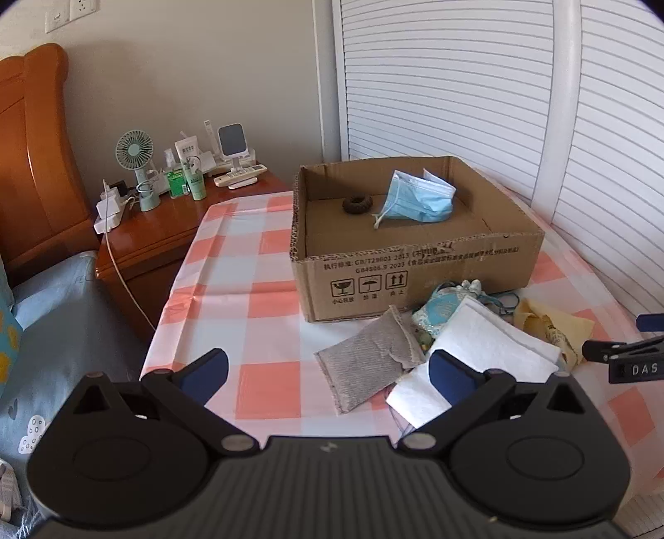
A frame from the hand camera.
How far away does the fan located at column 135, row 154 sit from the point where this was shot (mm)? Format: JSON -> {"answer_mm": 619}
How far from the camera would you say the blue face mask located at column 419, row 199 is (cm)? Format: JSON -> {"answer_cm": 39.3}
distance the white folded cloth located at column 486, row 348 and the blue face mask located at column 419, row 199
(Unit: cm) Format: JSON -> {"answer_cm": 24.7}
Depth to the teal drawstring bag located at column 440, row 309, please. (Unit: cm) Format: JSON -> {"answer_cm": 25.5}
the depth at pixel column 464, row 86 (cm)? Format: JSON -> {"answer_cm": 52.3}
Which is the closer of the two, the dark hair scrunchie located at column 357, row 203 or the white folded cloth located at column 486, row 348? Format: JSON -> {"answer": "white folded cloth"}
